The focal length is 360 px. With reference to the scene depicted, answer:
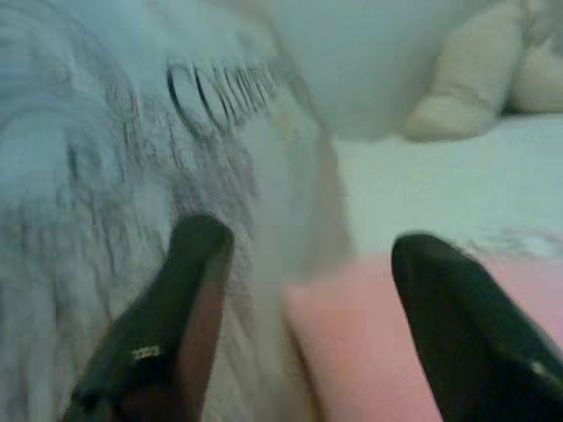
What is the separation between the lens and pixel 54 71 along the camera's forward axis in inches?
6.40

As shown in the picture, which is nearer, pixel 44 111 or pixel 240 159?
pixel 44 111

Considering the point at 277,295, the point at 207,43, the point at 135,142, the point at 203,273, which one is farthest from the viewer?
the point at 207,43

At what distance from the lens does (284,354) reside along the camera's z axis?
270 millimetres

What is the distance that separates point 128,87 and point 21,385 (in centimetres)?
16.8

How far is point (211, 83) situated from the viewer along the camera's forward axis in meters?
0.343

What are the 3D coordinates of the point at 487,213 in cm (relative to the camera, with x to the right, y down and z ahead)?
(31.3, 0.0, 55.3)

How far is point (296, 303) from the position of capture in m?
0.293

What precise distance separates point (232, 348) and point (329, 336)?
0.226 feet

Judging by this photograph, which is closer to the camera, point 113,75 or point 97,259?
point 97,259

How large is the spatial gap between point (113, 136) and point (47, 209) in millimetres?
63

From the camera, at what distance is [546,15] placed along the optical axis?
2.891ft

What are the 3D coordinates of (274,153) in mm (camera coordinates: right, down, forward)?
(-13, -80, 485)

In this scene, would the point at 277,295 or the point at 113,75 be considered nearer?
the point at 113,75

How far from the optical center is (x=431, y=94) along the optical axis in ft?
3.163

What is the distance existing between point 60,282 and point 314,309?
185 millimetres

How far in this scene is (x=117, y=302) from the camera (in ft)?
0.468

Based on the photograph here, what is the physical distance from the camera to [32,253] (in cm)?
11.9

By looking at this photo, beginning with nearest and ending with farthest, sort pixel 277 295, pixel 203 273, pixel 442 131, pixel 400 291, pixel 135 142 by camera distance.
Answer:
1. pixel 203 273
2. pixel 400 291
3. pixel 135 142
4. pixel 277 295
5. pixel 442 131

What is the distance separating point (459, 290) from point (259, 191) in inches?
11.78

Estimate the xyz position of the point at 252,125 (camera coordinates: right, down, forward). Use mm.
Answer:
(-37, -103, 422)

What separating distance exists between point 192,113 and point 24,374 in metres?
0.218

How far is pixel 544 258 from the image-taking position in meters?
0.242
